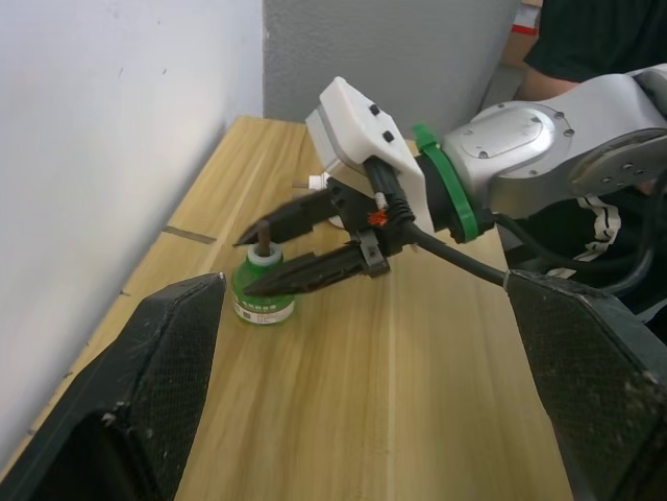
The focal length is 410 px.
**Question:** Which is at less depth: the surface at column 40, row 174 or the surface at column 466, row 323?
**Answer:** the surface at column 40, row 174

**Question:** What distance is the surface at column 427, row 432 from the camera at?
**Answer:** about 0.224 m

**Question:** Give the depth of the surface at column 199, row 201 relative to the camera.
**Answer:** about 0.352 m

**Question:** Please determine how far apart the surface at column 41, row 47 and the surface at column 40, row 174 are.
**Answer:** about 0.056 m

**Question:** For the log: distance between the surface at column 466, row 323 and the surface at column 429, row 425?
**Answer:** about 0.082 m

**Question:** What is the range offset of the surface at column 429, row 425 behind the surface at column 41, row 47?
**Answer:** about 0.047 m

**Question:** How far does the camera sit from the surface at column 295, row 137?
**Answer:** about 0.453 m

